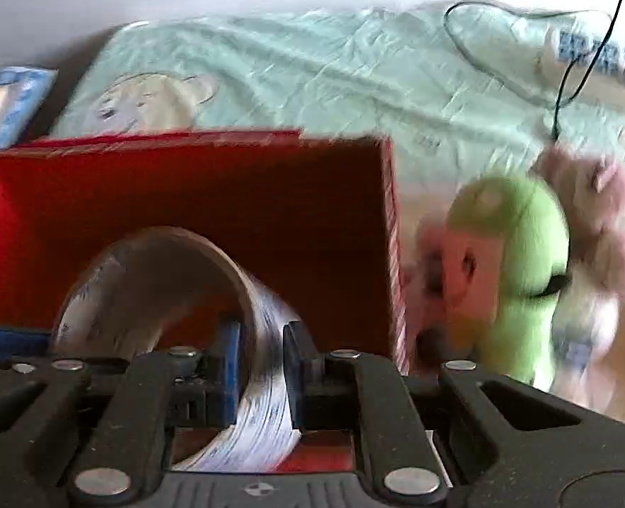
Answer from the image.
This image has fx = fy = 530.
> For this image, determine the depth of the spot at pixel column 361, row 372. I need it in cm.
Estimated at 9 centimeters.
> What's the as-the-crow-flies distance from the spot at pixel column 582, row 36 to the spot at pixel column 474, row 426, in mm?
The distance is about 588 millimeters.
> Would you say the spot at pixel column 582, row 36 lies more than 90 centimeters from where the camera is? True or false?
false
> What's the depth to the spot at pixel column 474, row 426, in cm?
Looks like 7 centimeters.
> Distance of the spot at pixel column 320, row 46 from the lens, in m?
Roughly 0.58 meters.
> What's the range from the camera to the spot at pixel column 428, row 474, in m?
It's roughly 0.06 meters from the lens.
